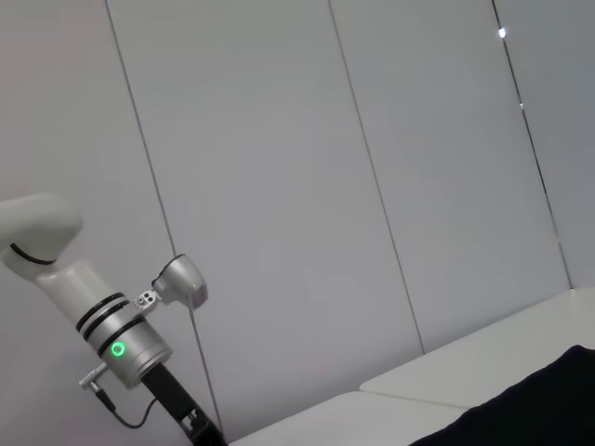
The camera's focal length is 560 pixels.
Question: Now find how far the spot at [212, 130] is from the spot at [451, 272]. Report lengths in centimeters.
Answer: 52.0 cm

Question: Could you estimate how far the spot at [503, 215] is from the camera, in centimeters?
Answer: 114.2 cm

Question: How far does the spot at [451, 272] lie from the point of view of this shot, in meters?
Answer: 1.077 m

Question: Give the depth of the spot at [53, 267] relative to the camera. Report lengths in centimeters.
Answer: 54.4 cm

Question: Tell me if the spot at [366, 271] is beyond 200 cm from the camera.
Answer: no

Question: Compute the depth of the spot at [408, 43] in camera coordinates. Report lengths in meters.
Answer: 1.104 m

